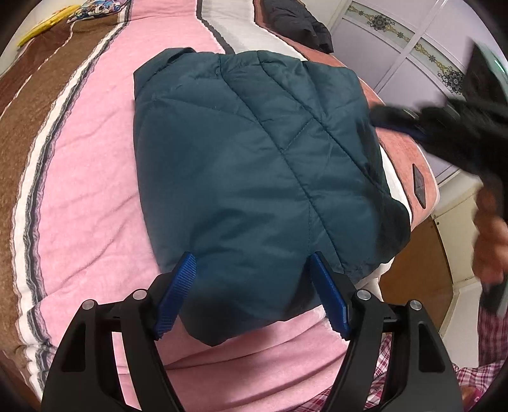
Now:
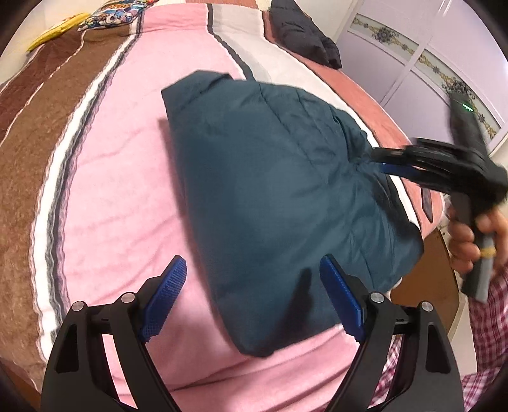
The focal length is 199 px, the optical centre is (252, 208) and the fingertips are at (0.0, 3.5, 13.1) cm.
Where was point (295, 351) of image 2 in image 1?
[268, 340]
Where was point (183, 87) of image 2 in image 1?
[149, 66]
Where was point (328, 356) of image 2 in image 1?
[307, 348]
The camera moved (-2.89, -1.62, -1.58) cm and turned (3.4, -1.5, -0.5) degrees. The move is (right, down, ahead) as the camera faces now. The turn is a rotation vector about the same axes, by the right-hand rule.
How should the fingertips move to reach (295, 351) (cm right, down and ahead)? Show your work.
Match in image 1: (268, 340)
Lens distortion: too large to triangulate
Depth by eye ≈ 16.0 cm
Right of the camera ≈ 4.4 cm
Down from the camera ≈ 14.7 cm
Offset = (right, down, depth) − fingertips = (4.4, 14.7, 16.0) − (0.0, 3.5, 13.1) = (4.4, 11.2, 2.9) cm
Between the fingers? no
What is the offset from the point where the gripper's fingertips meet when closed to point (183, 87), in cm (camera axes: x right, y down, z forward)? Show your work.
Match in image 1: (149, 66)
Lens distortion: too large to triangulate
Depth by eye ≈ 19.1 cm
Right of the camera ≈ -8.1 cm
Down from the camera ≈ -14.1 cm
Offset = (right, down, depth) − fingertips = (-8.1, -14.1, 19.1) − (0.0, 3.5, 13.1) = (-8.1, -17.6, 6.0) cm
Between the fingers? no
